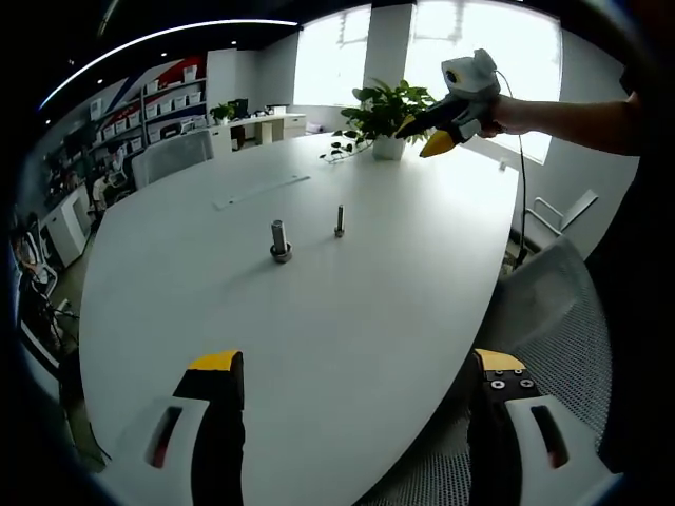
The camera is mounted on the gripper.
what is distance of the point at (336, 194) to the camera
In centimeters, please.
Estimated at 55.6 cm.
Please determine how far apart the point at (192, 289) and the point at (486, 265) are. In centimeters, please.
They're about 52.6 cm apart.
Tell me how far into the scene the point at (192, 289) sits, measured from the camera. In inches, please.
About 11.1 in.
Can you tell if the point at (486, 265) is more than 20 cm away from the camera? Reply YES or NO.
YES
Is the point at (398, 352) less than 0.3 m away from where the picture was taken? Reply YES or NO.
YES
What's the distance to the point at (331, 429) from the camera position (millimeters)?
Maybe 170 mm.
